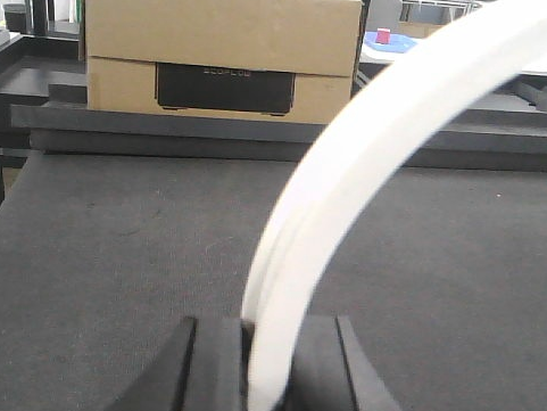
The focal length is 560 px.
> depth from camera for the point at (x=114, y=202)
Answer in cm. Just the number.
82.0
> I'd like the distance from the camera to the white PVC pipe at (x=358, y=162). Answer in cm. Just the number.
8.8
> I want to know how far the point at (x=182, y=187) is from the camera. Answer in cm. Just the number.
88.8
